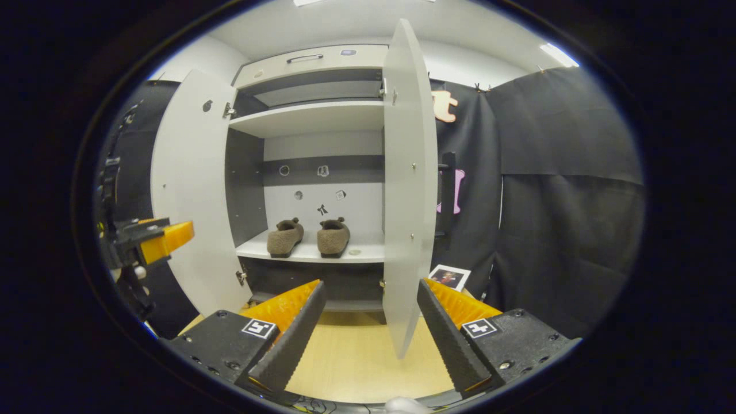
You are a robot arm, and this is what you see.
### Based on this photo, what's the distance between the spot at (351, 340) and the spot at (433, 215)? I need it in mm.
544mm.

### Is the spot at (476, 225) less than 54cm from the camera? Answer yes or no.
No.

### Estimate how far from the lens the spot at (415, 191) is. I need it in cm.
22.2cm.

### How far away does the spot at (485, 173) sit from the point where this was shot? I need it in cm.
93.7cm.

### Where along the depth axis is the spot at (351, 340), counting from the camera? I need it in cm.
44.8cm.

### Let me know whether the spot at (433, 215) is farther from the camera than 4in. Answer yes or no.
Yes.

